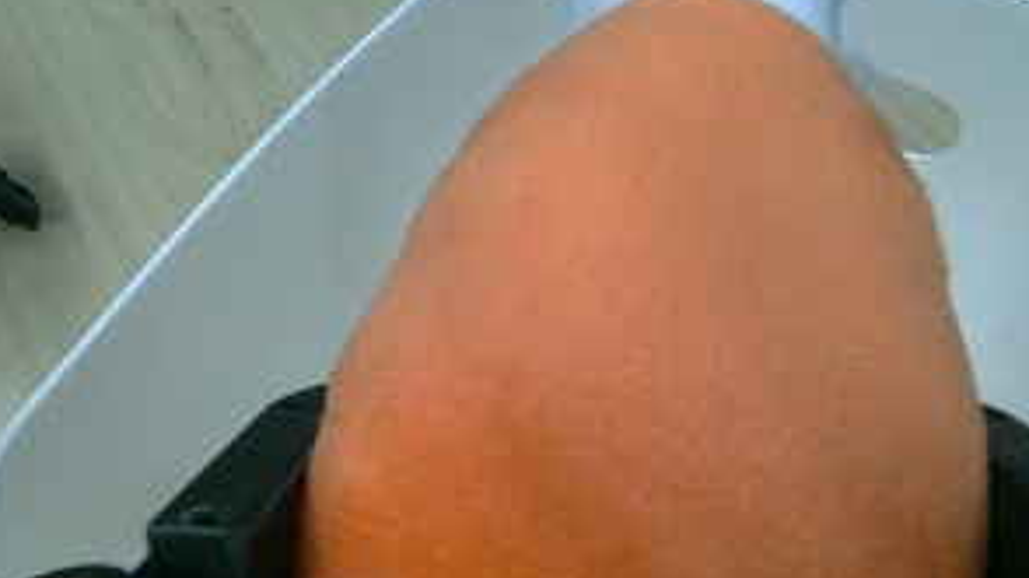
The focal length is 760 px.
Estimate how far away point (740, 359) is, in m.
0.061
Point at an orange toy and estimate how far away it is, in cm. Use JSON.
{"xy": [642, 534], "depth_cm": 5.9}
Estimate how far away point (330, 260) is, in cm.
21.3
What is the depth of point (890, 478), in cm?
6.4
